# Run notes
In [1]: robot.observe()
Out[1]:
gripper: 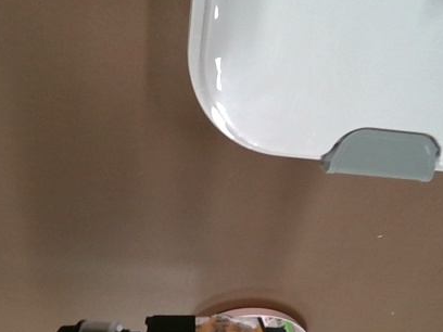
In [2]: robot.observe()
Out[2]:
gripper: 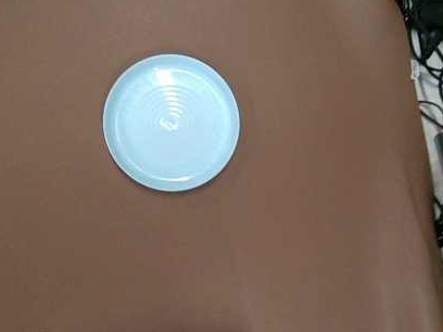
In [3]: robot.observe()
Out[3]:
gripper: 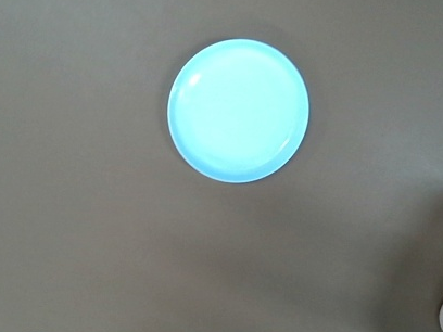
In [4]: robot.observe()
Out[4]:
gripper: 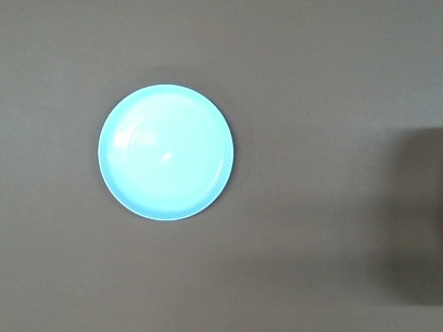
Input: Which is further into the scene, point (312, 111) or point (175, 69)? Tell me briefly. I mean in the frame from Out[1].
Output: Comparing point (175, 69) and point (312, 111), the more distant object is point (175, 69).
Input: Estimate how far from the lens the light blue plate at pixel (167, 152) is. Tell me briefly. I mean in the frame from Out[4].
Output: Along the camera's viewing axis, the light blue plate at pixel (167, 152) is 588 millimetres out.
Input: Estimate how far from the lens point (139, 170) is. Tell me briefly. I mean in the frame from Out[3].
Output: Seen from the camera, point (139, 170) lies at a depth of 584 millimetres.
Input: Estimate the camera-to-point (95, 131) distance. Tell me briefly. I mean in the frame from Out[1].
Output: In camera coordinates, point (95, 131) has a depth of 388 millimetres.
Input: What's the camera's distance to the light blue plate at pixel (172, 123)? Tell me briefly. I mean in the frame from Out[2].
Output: The light blue plate at pixel (172, 123) lies at roughly 590 millimetres from the camera.
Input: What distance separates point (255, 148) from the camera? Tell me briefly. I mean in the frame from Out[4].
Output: Seen from the camera, point (255, 148) lies at a depth of 601 millimetres.
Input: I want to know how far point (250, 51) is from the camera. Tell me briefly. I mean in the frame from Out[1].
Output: In camera coordinates, point (250, 51) has a depth of 206 millimetres.
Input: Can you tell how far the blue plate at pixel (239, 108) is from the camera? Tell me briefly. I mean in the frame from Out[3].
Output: The blue plate at pixel (239, 108) sits 574 millimetres from the camera.
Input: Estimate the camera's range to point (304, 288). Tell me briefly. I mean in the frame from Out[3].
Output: Looking through the camera, point (304, 288) is about 623 millimetres away.
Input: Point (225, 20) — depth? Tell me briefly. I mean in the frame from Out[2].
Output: Point (225, 20) lies at roughly 612 millimetres from the camera.
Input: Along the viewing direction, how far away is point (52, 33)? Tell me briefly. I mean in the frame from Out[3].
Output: The camera sees point (52, 33) at a depth of 552 millimetres.
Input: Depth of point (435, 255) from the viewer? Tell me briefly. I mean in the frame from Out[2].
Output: Point (435, 255) sits 655 millimetres from the camera.
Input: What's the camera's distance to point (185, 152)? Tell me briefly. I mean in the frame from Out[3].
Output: The camera sees point (185, 152) at a depth of 571 millimetres.
